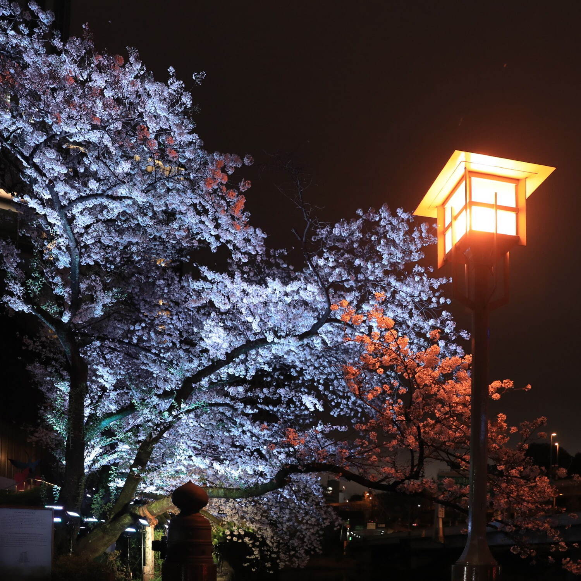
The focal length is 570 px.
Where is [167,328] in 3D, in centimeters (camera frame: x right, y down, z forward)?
(-315, 98, 1477)

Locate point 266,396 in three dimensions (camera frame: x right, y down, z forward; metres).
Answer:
(-0.65, 2.92, 15.78)

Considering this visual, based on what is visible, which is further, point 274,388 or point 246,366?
point 274,388

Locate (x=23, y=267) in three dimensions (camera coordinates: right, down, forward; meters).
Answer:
(-11.43, -1.00, 24.62)

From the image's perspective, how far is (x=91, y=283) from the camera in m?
13.1

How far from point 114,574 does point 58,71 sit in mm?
9895

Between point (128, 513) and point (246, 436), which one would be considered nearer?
point (128, 513)

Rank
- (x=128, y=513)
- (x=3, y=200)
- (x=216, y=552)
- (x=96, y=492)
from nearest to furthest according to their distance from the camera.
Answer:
(x=128, y=513) → (x=96, y=492) → (x=216, y=552) → (x=3, y=200)

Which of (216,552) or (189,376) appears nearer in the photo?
(189,376)

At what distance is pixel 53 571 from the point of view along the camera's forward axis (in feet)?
26.9

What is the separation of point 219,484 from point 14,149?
8906 mm

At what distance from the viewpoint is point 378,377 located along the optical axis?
13.2 metres

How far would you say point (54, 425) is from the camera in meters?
12.6

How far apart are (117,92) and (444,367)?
342 inches

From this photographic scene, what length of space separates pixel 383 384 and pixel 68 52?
9.61 meters

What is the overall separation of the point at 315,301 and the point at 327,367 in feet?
6.52

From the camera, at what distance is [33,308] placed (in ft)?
36.2

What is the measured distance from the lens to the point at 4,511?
7688 mm

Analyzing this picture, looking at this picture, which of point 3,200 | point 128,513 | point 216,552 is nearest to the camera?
point 128,513

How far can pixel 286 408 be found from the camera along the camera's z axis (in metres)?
15.0

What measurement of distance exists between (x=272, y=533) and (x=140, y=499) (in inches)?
163

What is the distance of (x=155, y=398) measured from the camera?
11.9 m

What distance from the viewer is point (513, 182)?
591 cm
